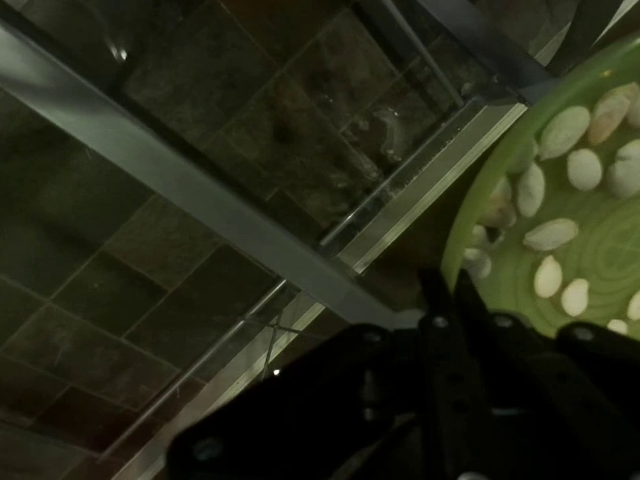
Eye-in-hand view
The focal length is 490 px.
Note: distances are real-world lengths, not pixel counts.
The spot at (129, 373) and the spot at (323, 115) are 67.8 cm apart.
The depth of the spot at (323, 115) is 90.7 cm.
Seen from the camera, the spot at (129, 373) lies at a depth of 107.3 cm.
In this image, the depth of the spot at (22, 170) is roughly 83.6 cm.
The spot at (167, 157) sits 15.1 cm from the camera.
